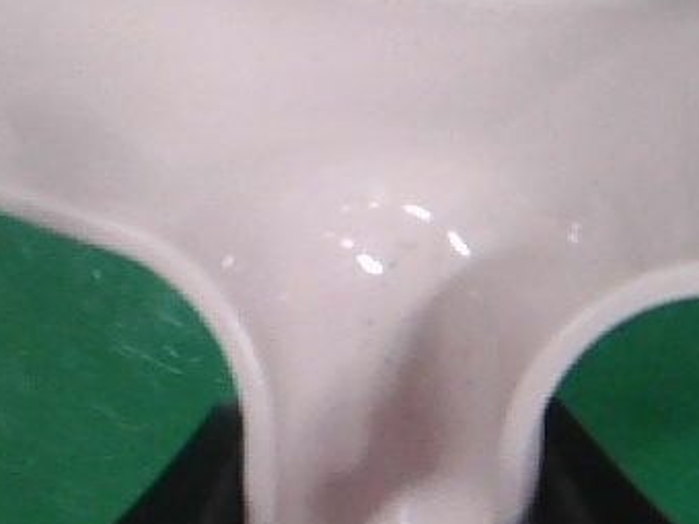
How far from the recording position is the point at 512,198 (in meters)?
0.12

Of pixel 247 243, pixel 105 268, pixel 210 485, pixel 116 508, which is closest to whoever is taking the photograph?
pixel 210 485

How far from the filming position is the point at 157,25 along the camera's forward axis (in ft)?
0.45

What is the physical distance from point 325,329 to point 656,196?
39 mm

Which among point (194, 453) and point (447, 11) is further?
point (447, 11)

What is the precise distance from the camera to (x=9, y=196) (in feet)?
0.37

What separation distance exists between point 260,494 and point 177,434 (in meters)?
0.12

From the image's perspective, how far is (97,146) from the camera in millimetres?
119

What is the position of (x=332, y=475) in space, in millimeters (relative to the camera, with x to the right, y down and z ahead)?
(-2, 21, 100)

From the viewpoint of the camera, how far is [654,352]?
187mm

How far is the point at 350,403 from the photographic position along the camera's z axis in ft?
0.35

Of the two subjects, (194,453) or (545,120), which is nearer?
(194,453)

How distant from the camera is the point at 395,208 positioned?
4.70 inches

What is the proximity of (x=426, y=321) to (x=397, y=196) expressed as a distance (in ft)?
0.06

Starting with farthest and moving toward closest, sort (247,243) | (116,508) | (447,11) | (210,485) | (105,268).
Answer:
1. (116,508)
2. (105,268)
3. (447,11)
4. (247,243)
5. (210,485)

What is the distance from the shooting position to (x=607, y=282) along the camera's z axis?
0.335ft

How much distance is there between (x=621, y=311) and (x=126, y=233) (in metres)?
0.05

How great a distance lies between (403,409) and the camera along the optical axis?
0.350 feet

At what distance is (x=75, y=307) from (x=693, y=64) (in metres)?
0.13

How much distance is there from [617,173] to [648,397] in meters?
0.09

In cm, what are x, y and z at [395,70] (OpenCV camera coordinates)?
(0.6, -2.6, 13.5)

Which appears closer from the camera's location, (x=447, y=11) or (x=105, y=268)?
(x=447, y=11)

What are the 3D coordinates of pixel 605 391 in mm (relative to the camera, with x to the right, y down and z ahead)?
(49, 25, 193)
